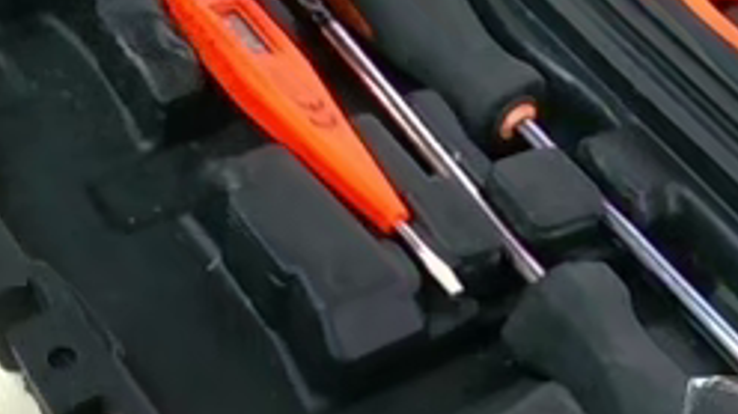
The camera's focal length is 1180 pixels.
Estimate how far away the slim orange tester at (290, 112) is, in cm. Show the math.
True span: about 1.6 cm
Edges: (264, 133), (325, 85)
Span in the image = sqrt((325 - 264)^2 + (133 - 85)^2) = 78 px
Depth = focal length * true span / span in the image = 1180 * 1.6 / 78 = 24.2 cm
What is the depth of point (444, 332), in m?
0.22
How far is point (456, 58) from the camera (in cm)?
25.2
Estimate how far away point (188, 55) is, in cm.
25.2
